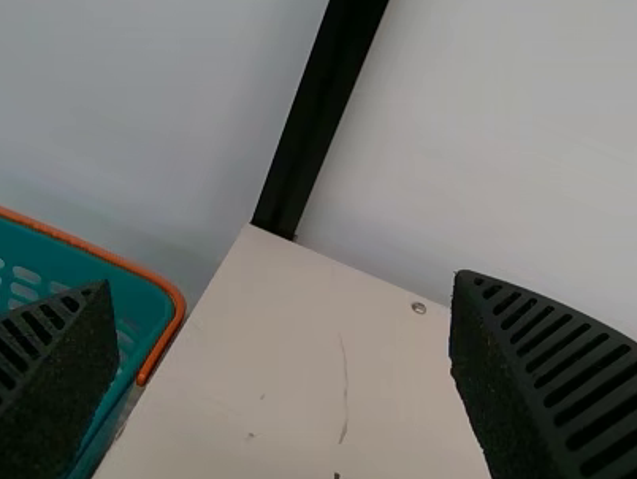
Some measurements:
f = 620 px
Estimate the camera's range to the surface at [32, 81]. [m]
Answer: Around 0.574 m
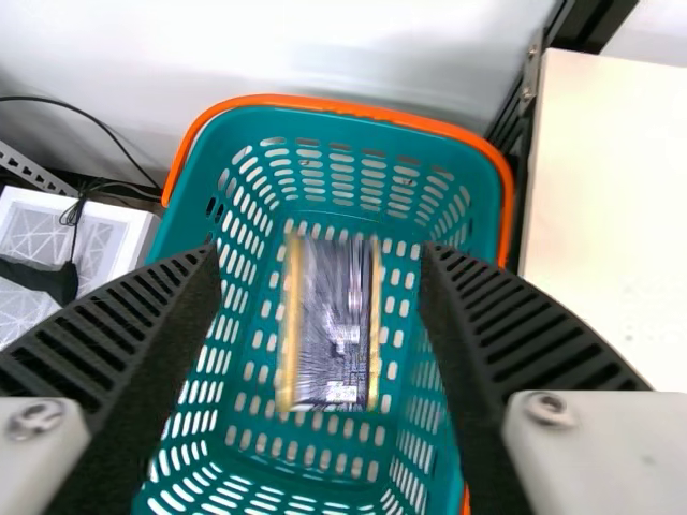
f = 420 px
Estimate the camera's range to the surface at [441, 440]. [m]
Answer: Around 0.318 m
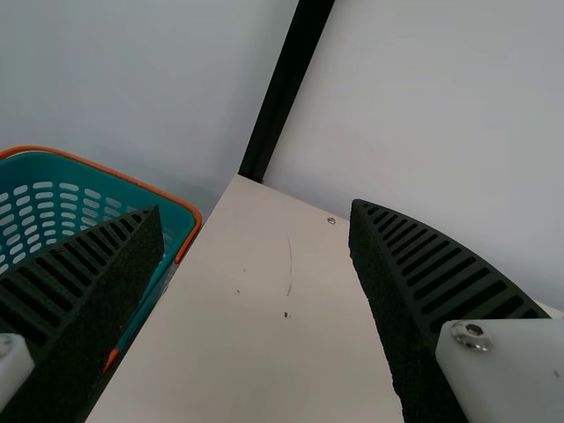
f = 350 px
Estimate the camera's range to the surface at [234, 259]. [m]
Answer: Around 0.408 m
